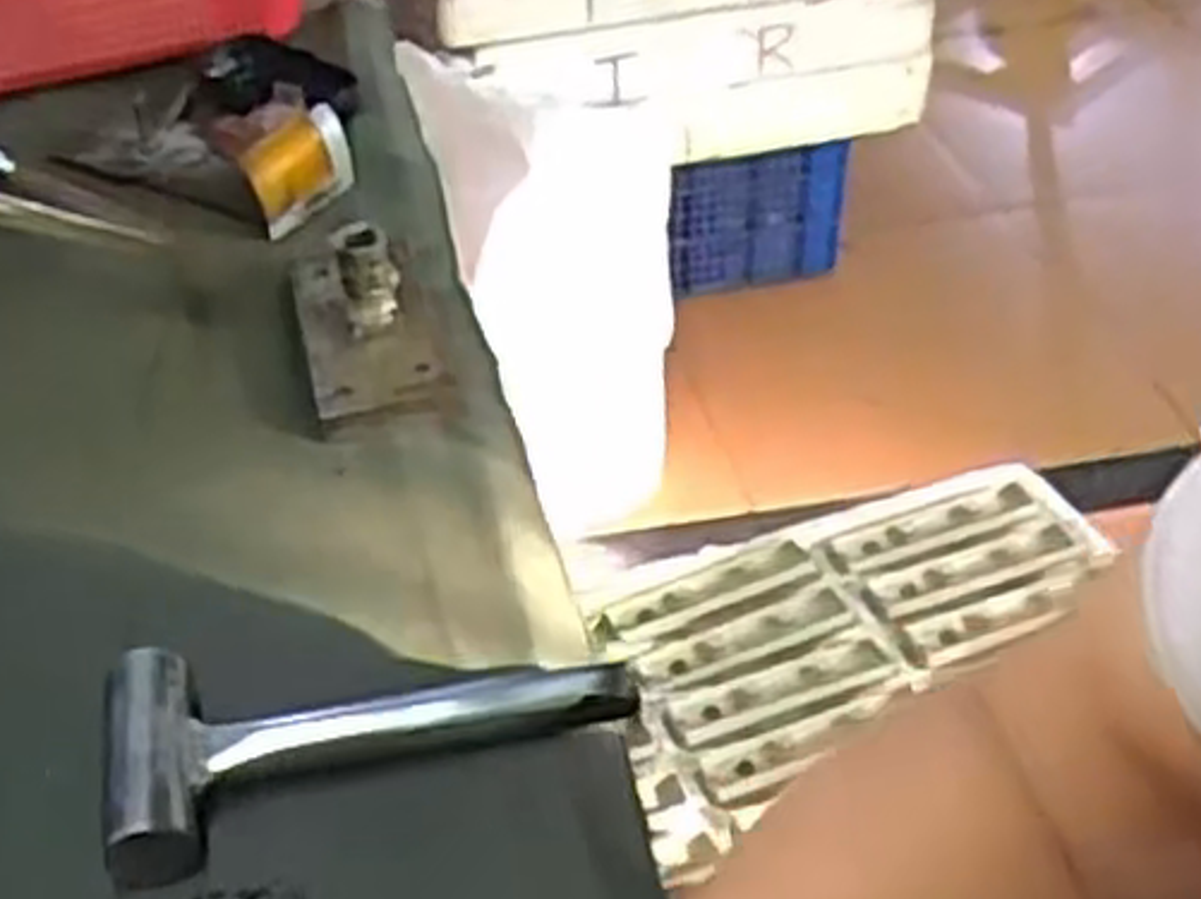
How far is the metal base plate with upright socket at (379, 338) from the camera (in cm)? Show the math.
Opposite edges: (341, 227), (387, 415)
Actual size across the line of sight ≈ 8.7 cm
Apparent size = √((387 - 341)² + (415 - 227)²) = 194 px
Focal length ≈ 1580 px
Distance = focal length × actual size / apparent size = 1580 × 8.7 / 194 = 70.9 cm
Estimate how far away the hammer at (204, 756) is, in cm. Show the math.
Opposite edges: (105, 710), (636, 710)
Actual size across the line of sight ≈ 17.7 cm
Apparent size = 636 - 105 = 531 px
Distance = focal length × actual size / apparent size = 1580 × 17.7 / 531 = 52.7 cm
